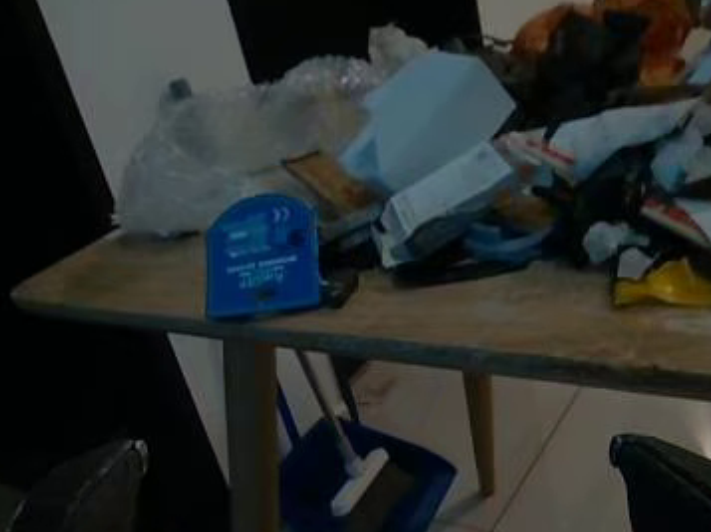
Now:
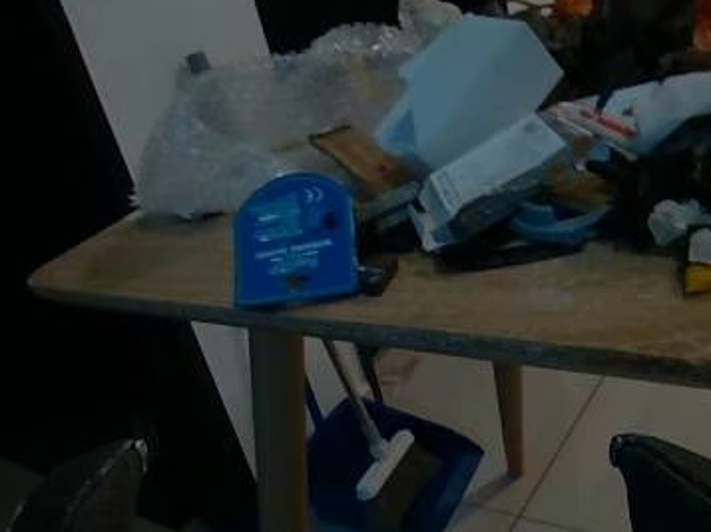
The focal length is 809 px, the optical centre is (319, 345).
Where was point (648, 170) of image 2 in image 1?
[583, 195]
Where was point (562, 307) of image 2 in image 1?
[504, 319]
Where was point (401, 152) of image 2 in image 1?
[365, 176]
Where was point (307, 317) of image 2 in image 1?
[274, 328]
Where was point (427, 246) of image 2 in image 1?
[386, 263]
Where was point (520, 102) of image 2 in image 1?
[475, 132]
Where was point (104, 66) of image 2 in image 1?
[89, 91]
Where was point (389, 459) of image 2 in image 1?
[363, 476]
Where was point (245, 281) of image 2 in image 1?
[216, 294]
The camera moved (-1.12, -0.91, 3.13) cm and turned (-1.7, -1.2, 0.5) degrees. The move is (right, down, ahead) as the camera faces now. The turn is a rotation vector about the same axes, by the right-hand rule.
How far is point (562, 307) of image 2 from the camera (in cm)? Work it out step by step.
Same point in image 1: (504, 319)
Lens distortion: small
Corrected for the turn = (504, 319) rotated by (1.7, 1.2, -0.5) degrees = (522, 293)
Disparity in x = 522 - 562 = -40 px
Pixels from centre = 522 - 319 = 203 px
Depth = (focal length * move right - pixels from centre * move ahead) / disparity = (809 * (-1.12) - 203 * 3.13) / (-40) = (-906.08 - 635.39) / (-40) = -1541.47 / (-40) = 38.5 cm
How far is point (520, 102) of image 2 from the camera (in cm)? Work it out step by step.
Same point in image 1: (475, 132)
Lens distortion: small
Corrected for the turn = (475, 132) rotated by (1.7, 1.2, -0.5) degrees = (492, 104)
Disparity in x = 492 - 520 = -28 px
Pixels from centre = 492 - 319 = 173 px
Depth = (focal length * move right - pixels from centre * move ahead) / disparity = (809 * (-1.12) - 173 * 3.13) / (-28) = (-906.08 - 541.49) / (-28) = -1447.57 / (-28) = 51.7 cm
